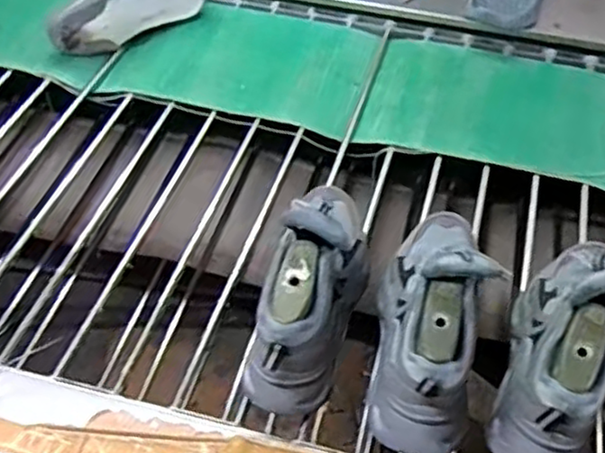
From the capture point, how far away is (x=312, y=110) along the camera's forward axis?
1089 millimetres

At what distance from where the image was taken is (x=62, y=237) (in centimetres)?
134.2

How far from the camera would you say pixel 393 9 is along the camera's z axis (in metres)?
1.260

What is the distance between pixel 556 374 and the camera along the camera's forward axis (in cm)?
65.0

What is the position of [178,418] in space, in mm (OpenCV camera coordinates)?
(-128, 198, 719)

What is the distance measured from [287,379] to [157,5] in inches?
29.03

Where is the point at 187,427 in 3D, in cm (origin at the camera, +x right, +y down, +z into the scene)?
(-11.6, 20.3, 70.5)

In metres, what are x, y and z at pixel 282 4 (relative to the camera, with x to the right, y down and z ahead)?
(-0.035, -0.398, 1.256)

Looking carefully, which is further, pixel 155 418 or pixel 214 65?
pixel 214 65

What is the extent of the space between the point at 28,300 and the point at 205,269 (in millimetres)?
345

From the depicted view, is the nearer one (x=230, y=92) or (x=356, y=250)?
(x=356, y=250)

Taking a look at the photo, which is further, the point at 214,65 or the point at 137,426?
the point at 214,65

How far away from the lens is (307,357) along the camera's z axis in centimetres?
70.4

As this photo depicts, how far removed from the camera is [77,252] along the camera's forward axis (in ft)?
4.390

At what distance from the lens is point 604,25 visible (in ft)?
3.935

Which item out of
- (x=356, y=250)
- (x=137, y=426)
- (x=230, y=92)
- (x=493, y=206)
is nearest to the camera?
(x=137, y=426)

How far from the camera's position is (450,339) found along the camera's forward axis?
0.654m

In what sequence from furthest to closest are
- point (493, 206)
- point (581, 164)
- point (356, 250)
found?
point (493, 206)
point (581, 164)
point (356, 250)

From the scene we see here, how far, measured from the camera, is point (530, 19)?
1167mm

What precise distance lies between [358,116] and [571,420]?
0.579 m

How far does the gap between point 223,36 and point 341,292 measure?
0.607m

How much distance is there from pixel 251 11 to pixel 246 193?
1.131 feet

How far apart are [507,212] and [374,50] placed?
436mm
